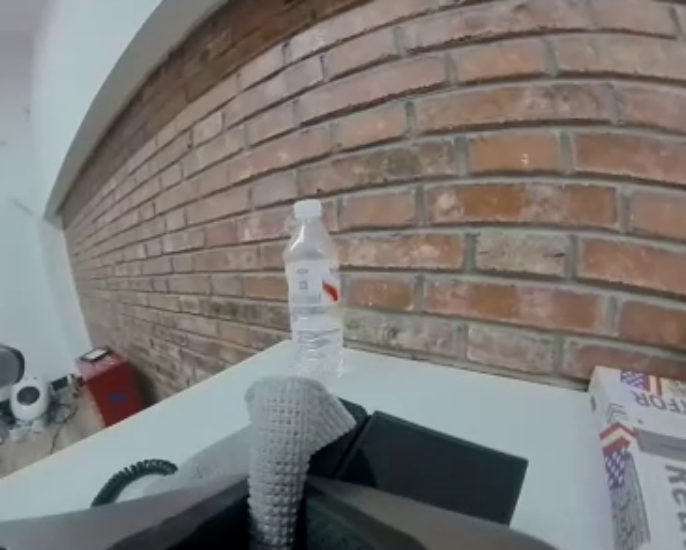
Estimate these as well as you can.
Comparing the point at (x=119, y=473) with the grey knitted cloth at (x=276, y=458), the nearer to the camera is the grey knitted cloth at (x=276, y=458).
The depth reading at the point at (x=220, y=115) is 54.1 cm.
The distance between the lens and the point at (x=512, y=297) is 34.5 cm.
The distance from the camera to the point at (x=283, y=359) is 42.9 cm.
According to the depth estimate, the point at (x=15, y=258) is 129.9 cm from the camera.
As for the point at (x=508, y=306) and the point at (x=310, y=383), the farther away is the point at (x=508, y=306).
